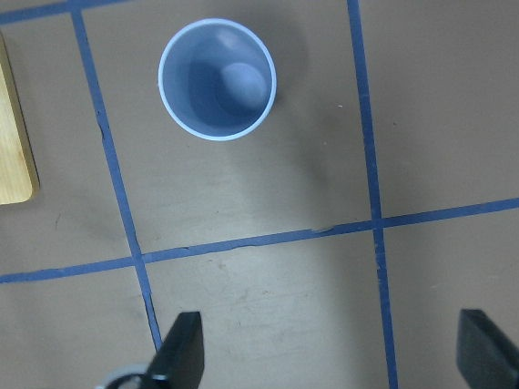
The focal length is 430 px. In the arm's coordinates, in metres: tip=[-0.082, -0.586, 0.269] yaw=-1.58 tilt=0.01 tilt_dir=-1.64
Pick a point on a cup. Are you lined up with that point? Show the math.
Cup: pixel (217, 81)
Spot straight below the gripper: (313, 203)
Gap right in the image ≈ -0.085 m
Gap up in the image ≈ 0.112 m
Image right, in the arm's axes = (cos(yaw), sin(yaw)) = (cos(-1.58), sin(-1.58)) = (-0.009, -1.000)
Image up, in the arm's axes = (-sin(yaw), cos(yaw)) = (1.000, -0.009)
Move = gap right * image right + gap up * image up = -0.085 * (-0.009, -1.000) + 0.112 * (1.000, -0.009) = (0.113, 0.084) m
New position = tip + move = (-0.082, -0.586) + (0.113, 0.084) = (0.031, -0.502) m
Length of the move = sqrt(0.113^2 + 0.084^2) = 0.141 m
Lined up (within 0.02 m)? 0.141 >= 0.02, so no
